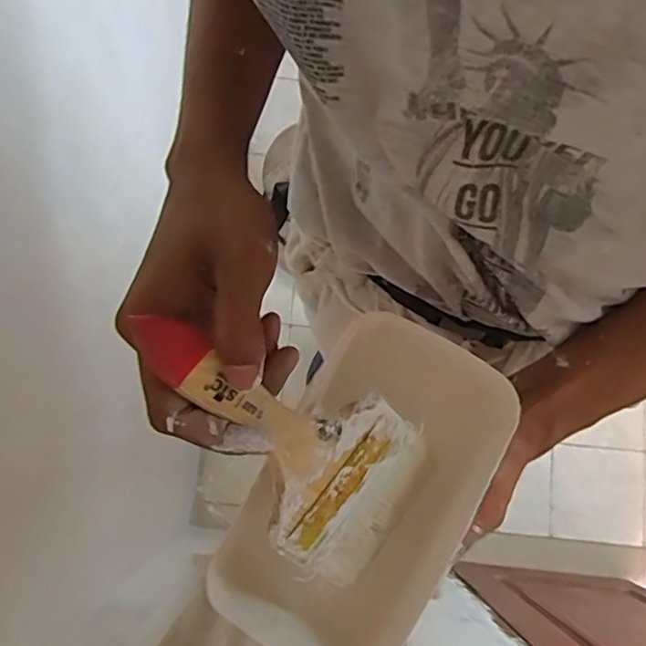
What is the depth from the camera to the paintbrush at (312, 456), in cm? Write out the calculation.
Edges: (134, 340), (425, 452)
True size across the view ≈ 15.2 cm
Apparent size = √((425 - 134)² + (452 - 340)²) = 312 px
Focal length ≈ 610 px
Distance = focal length · true size / apparent size = 610 · 15.2 / 312 = 29.7 cm
